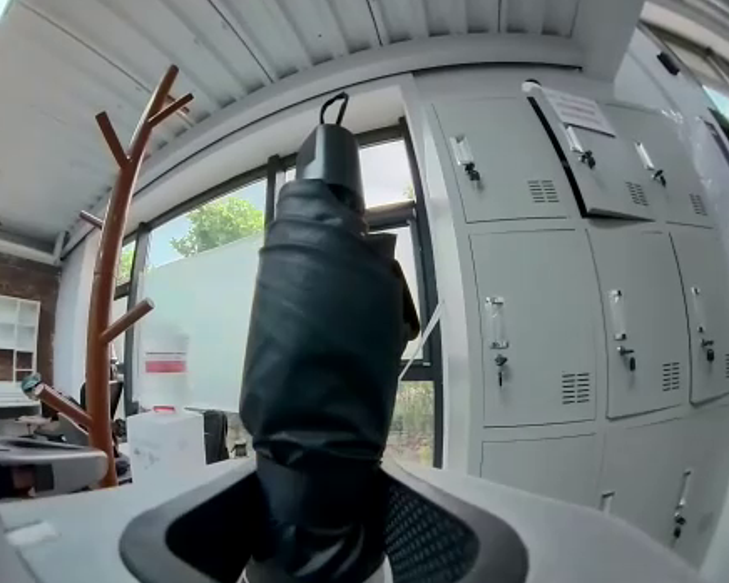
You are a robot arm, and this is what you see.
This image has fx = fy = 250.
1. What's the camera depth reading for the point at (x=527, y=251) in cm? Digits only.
52.9
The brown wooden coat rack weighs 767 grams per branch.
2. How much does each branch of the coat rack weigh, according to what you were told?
Each branch weighs 767 grams.
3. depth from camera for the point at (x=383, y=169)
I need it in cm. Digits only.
155.5
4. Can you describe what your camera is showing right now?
A folded black umbrella stands upright close to the camera, with grey metal lockers on the right and large windows behind it.
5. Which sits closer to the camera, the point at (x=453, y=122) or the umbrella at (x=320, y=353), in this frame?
umbrella at (x=320, y=353)
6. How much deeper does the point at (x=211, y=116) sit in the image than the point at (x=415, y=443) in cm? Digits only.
35.6
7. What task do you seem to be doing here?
Handling a folded umbrella.
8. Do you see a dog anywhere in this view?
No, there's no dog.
